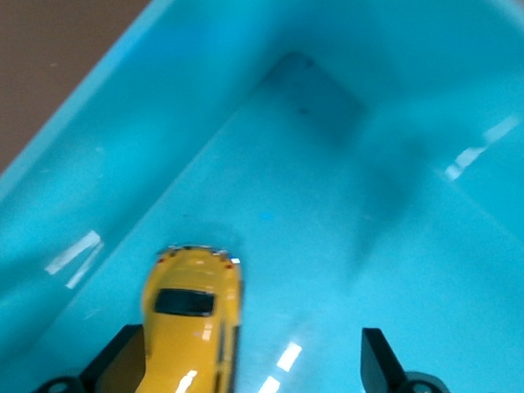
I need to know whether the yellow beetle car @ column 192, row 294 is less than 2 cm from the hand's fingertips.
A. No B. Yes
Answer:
A
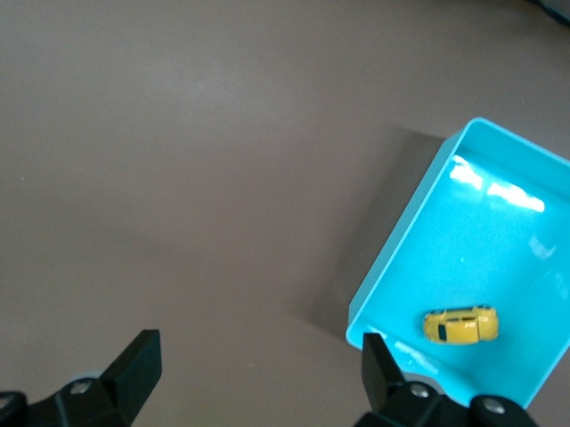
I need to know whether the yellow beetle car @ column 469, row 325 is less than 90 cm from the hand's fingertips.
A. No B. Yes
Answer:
B
